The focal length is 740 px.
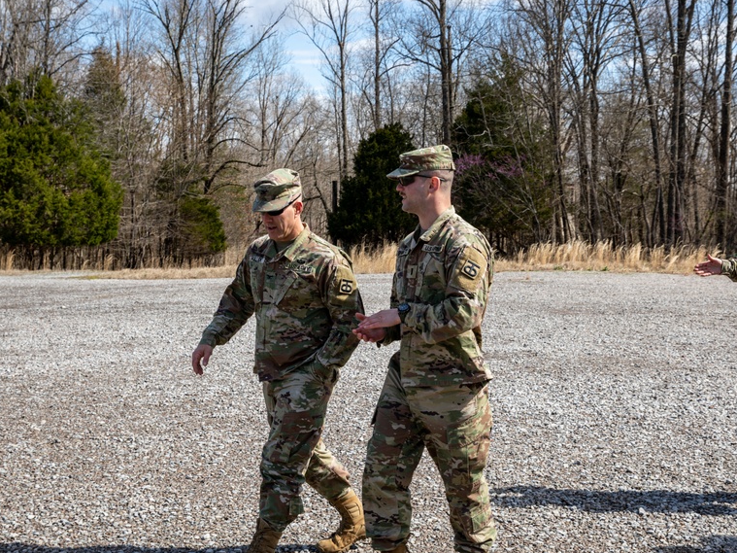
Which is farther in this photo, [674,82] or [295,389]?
[674,82]

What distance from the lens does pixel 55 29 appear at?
3495 cm

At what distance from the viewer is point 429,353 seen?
2.95m

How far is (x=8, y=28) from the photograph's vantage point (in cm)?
3478

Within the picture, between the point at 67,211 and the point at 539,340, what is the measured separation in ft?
71.0

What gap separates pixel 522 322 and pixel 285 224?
864 centimetres

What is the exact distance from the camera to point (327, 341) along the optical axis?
328cm

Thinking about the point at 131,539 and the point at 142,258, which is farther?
the point at 142,258

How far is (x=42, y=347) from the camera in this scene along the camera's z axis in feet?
30.6

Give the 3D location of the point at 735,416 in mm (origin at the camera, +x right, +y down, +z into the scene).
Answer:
(3006, 1145, 6166)

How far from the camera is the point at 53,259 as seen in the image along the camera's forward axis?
2841 centimetres

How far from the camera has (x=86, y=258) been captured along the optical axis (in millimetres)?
30485

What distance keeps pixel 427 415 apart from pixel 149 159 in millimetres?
33274

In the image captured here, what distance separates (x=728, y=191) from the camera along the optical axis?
3350 cm

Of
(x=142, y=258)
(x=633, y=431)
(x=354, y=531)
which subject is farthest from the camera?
(x=142, y=258)

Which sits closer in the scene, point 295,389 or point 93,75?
point 295,389

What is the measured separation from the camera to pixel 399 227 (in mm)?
31036

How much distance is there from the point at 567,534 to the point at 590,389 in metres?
3.48

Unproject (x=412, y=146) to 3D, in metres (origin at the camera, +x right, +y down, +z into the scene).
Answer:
(1.94, -5.81, 32.95)

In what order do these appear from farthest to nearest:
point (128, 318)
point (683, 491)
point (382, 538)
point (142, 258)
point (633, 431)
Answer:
point (142, 258) → point (128, 318) → point (633, 431) → point (683, 491) → point (382, 538)

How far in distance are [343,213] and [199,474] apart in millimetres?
26913

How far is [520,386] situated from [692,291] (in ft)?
32.7

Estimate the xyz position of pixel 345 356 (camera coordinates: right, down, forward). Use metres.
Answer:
(-0.11, 0.36, 3.32)
